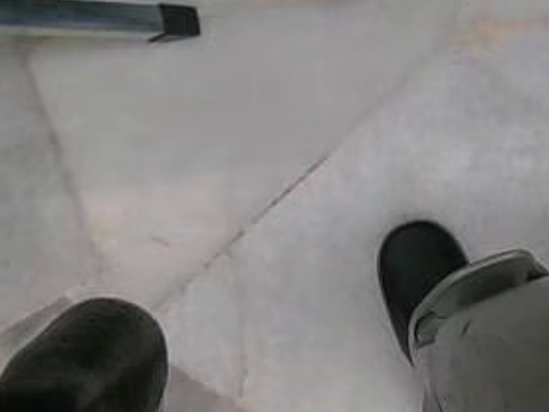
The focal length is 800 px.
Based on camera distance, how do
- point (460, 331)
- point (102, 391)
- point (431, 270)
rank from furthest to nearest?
1. point (431, 270)
2. point (460, 331)
3. point (102, 391)

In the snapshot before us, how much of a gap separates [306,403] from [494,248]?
18.1 cm

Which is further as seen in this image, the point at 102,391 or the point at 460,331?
the point at 460,331

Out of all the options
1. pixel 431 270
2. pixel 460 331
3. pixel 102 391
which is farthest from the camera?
pixel 431 270

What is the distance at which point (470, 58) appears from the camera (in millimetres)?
565

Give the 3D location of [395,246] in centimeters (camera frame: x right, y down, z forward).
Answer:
(8.7, 3.0, 56.4)

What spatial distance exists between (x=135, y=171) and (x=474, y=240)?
0.251 meters

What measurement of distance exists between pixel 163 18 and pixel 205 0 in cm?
3.2

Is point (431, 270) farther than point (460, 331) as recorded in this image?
Yes

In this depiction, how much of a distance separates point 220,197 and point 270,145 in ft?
0.170

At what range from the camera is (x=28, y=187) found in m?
0.598

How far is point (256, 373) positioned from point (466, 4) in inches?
12.03

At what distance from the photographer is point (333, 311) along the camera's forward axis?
1.895ft

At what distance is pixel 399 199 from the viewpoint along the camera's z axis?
0.572m

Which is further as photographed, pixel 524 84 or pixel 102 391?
pixel 524 84

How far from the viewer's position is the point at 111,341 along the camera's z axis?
0.088m

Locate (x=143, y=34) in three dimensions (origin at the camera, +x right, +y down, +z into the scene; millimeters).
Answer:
(-88, -115, 570)

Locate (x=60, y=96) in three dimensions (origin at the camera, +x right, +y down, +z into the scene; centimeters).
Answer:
(-15.2, -7.7, 59.4)

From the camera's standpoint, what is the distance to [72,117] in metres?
0.594

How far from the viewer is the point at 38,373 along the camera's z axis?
7.6 cm

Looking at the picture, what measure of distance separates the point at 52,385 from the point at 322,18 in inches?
20.71

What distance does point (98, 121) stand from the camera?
59.2 cm

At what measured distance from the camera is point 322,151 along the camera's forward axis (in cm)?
57.8
